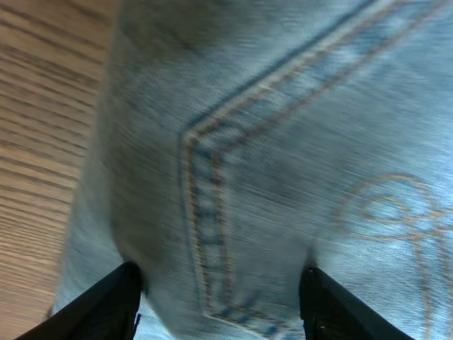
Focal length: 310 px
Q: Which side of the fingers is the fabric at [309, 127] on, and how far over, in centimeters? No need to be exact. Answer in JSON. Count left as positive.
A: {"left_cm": -3}
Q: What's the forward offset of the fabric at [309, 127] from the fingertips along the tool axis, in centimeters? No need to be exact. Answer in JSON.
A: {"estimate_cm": 3}
